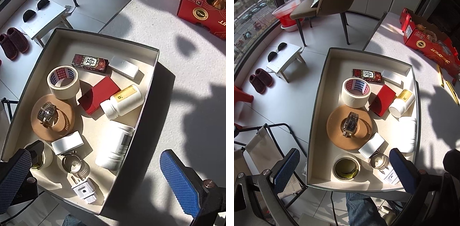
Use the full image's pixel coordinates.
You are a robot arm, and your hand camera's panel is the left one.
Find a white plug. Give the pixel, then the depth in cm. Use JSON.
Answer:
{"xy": [84, 189], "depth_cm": 22.7}

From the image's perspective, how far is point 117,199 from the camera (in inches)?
9.44

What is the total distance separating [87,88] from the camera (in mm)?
266

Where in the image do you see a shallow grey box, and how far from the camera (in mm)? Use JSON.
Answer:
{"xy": [142, 62], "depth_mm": 267}

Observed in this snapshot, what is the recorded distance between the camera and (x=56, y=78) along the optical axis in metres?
0.255

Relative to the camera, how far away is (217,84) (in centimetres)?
25.5

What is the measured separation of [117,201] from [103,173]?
5.9 centimetres

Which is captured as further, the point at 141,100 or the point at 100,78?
the point at 100,78

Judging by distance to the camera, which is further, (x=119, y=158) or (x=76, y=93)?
(x=76, y=93)

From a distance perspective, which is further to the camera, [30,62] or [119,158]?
[30,62]

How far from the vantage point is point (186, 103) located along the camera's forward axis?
0.838 feet

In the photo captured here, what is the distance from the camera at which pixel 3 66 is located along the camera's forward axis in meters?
0.914

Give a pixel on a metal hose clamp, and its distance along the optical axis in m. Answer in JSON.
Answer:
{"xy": [46, 113], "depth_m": 0.246}

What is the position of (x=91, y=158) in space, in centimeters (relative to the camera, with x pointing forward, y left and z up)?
(24.9, 3.4, -7.5)

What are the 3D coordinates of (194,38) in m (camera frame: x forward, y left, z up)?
(0.273, -0.176, 0.151)

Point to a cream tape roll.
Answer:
[63,83]

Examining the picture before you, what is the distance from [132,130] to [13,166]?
0.168 m

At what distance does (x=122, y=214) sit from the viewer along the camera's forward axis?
0.769 feet

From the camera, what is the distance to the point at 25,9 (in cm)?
99.5

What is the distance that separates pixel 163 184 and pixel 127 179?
0.063 metres

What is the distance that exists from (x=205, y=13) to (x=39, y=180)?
0.448 metres

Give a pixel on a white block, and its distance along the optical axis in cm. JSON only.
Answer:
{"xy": [68, 142], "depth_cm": 23.8}
